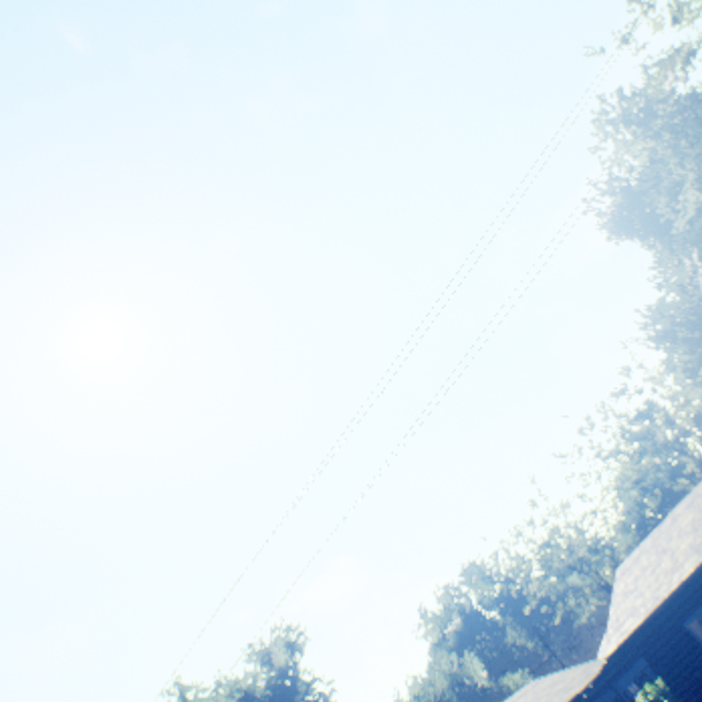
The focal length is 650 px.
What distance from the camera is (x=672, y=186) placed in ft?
125

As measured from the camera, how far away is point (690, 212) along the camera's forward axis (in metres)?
35.9

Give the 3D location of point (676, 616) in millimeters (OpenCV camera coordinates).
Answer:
(11900, 9360, 23766)

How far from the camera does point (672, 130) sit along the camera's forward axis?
37.7 meters

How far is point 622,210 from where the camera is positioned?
148ft

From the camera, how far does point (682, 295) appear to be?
128ft

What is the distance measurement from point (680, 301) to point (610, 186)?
15.4 metres

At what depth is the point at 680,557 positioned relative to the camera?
2389cm

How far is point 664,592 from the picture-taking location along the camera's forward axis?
23108mm

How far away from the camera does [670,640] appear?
78.5 feet

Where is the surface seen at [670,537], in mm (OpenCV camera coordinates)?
(13119, 7350, 26368)

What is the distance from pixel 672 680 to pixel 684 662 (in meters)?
0.84

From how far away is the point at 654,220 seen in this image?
42.2 m

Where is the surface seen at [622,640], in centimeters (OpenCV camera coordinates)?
(988, 1015, 2384)

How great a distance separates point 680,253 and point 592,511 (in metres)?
43.4
